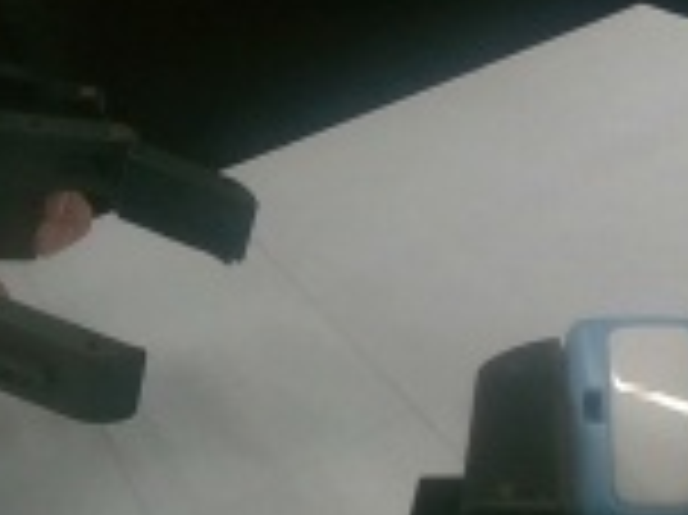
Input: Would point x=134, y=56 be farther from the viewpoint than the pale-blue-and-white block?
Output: Yep.
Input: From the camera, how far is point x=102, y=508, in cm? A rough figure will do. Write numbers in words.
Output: Thirty-four centimetres.
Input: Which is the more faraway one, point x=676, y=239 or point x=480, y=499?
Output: Point x=676, y=239.
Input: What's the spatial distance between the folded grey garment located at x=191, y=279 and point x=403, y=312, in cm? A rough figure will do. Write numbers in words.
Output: Folded grey garment not found.
